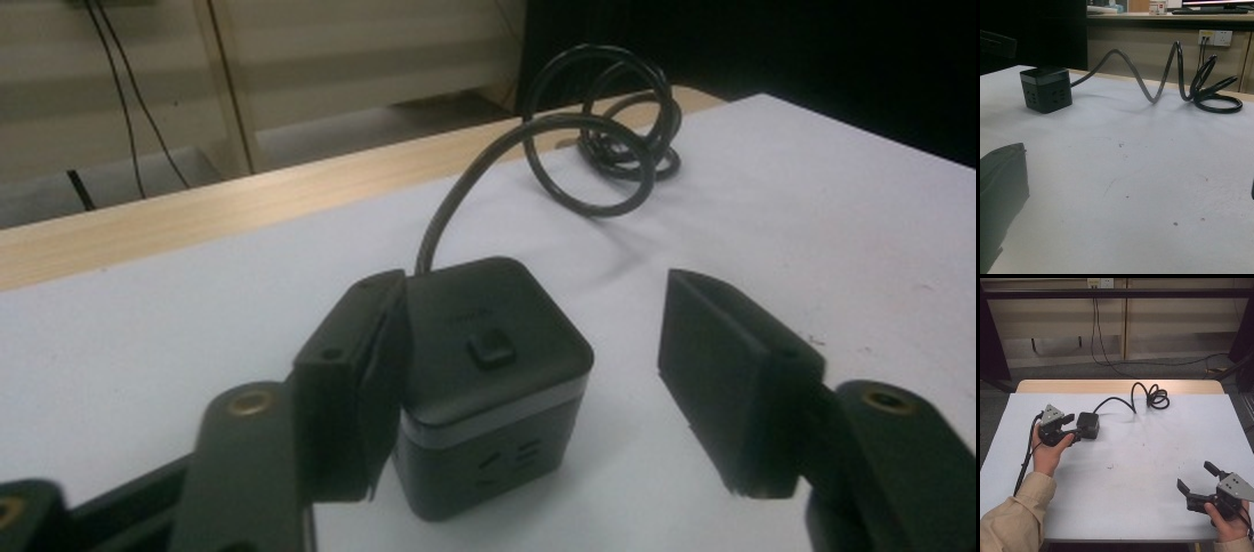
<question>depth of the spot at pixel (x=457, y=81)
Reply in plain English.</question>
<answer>About 164.3 centimeters.</answer>
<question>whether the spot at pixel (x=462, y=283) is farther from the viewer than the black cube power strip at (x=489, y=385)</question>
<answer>Yes.</answer>
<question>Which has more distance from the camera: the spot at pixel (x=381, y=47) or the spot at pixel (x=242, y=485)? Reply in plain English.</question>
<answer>The spot at pixel (x=381, y=47) is the more distant one.</answer>
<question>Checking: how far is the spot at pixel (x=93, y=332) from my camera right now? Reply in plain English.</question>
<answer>Somewhere near 21.3 centimeters.</answer>
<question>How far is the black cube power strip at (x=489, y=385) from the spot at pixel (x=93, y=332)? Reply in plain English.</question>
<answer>Somewhere around 18.6 centimeters.</answer>
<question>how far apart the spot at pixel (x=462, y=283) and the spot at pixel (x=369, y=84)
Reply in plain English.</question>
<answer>That's roughly 145.2 centimeters.</answer>
